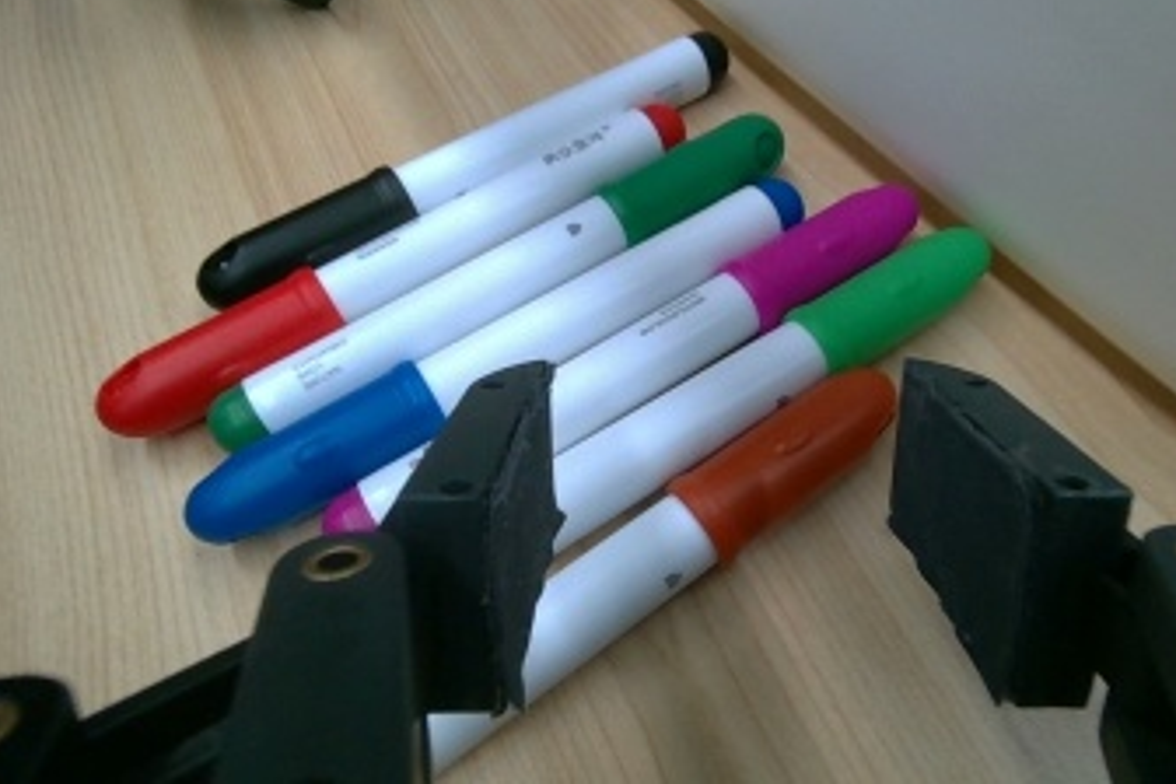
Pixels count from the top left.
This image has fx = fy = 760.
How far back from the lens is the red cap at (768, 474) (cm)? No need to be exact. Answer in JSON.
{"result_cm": 13}
